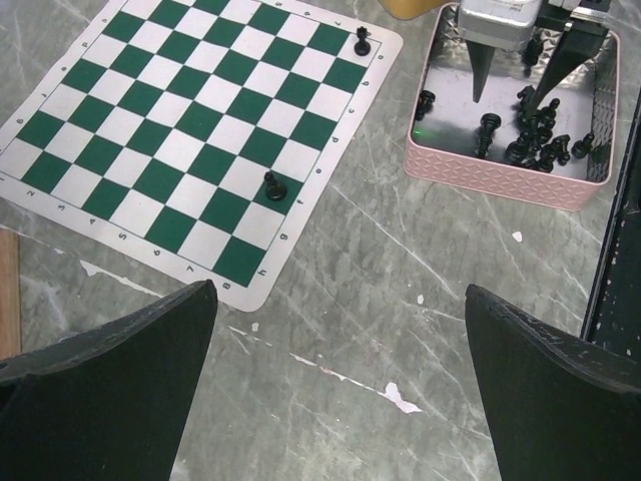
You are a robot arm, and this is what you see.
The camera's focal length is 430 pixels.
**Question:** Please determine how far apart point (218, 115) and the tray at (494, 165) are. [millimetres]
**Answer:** 275

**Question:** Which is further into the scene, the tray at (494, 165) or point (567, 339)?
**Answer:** tray at (494, 165)

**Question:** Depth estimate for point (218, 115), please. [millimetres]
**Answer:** 451

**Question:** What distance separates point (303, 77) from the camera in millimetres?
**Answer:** 457

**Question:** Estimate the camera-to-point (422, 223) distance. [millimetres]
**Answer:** 390

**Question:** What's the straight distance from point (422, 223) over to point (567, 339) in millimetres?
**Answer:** 302

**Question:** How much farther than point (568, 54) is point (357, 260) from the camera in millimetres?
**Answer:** 106

